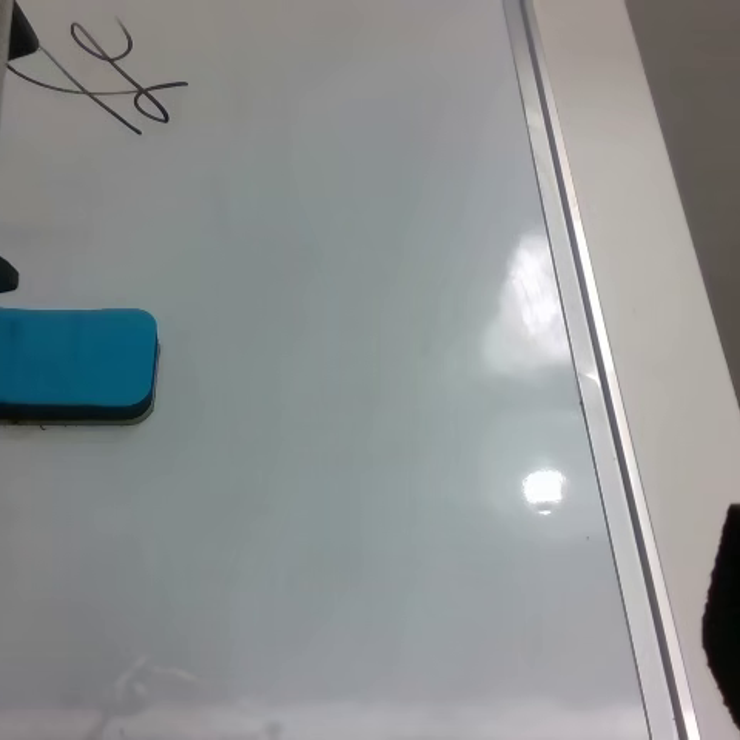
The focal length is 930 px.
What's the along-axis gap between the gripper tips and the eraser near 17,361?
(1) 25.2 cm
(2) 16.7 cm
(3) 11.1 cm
1
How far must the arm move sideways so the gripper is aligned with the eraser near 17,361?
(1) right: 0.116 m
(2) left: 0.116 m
2
